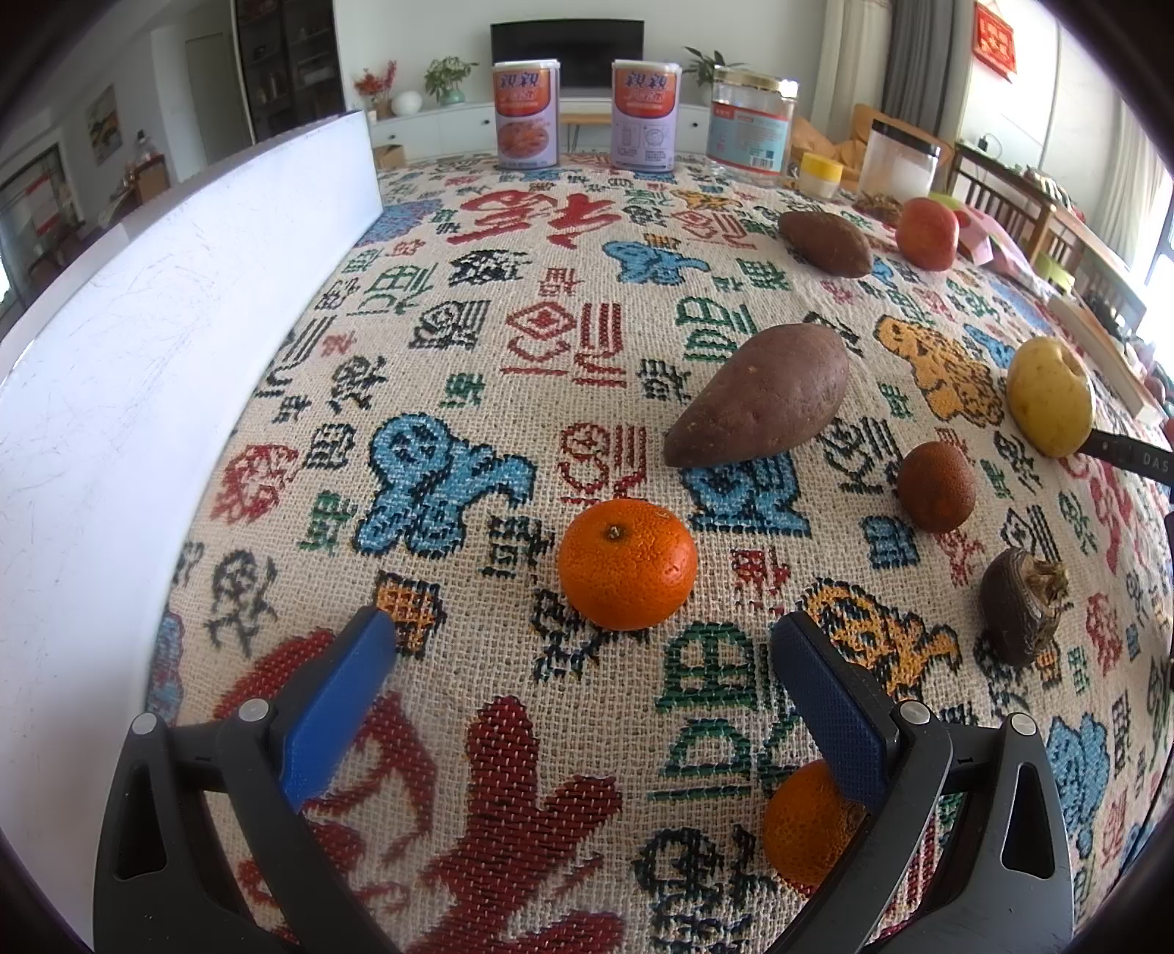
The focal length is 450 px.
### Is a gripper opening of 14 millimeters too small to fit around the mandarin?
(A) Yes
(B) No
(A)

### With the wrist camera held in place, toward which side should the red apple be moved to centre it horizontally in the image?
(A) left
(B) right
(A)

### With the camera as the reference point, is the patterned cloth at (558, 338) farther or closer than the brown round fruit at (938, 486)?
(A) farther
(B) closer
(A)

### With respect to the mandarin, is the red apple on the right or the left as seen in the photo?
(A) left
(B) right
(B)

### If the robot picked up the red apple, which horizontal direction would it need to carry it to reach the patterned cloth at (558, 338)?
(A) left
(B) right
(A)

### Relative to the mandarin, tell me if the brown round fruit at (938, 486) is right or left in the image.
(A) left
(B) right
(B)

